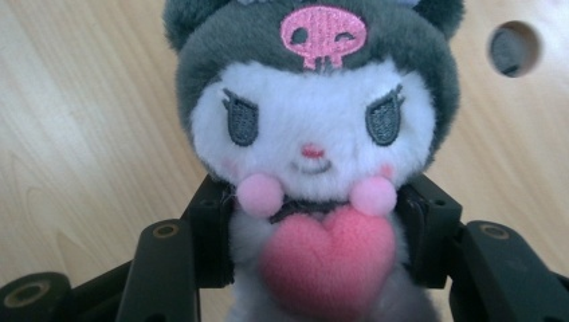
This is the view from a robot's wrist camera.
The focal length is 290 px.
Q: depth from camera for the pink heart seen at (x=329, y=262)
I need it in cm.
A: 6.8 cm from the camera.
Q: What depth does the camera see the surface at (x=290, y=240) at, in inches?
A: It's 2.8 in away.
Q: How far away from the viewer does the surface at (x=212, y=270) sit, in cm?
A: About 7.7 cm.
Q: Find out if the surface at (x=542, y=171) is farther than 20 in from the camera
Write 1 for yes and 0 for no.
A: 0
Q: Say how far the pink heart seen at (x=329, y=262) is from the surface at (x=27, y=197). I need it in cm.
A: Close to 27.3 cm.
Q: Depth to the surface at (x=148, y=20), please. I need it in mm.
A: Around 236 mm.
